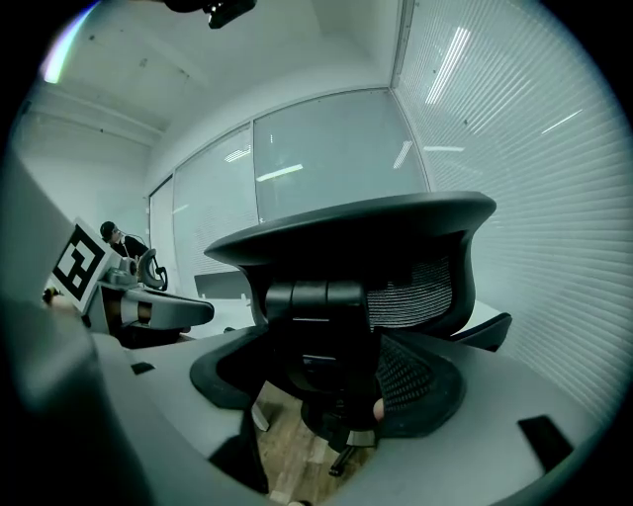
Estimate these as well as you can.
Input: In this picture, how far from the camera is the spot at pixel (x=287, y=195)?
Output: Roughly 1085 mm
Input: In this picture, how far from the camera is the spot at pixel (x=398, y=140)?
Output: Roughly 892 mm
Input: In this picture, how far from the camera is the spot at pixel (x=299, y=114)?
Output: Roughly 1041 mm
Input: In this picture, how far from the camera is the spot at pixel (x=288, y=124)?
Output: Roughly 1065 mm
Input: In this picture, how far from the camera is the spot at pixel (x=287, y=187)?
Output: Roughly 1083 mm
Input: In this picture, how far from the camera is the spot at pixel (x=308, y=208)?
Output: Roughly 1054 mm
